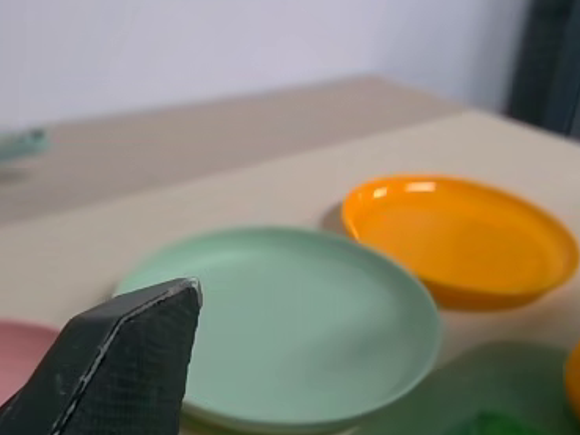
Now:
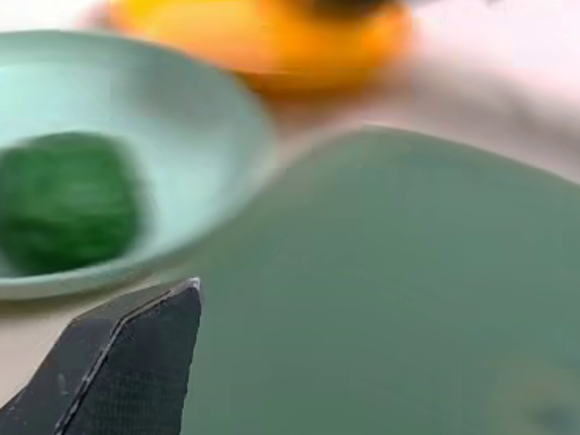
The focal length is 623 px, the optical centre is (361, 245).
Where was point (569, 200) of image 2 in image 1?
out of view
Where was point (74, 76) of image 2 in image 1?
[303, 266]
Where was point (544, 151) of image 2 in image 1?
out of view
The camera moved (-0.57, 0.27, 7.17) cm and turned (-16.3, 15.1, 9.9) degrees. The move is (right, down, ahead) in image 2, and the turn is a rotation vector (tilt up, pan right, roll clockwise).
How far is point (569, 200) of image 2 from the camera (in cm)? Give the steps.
Match in image 1: out of view, so can't triangulate
Estimated depth ≈ 32.9 cm
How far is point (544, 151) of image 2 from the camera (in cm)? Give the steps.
Match in image 1: out of view, so can't triangulate
Estimated depth ≈ 36.3 cm
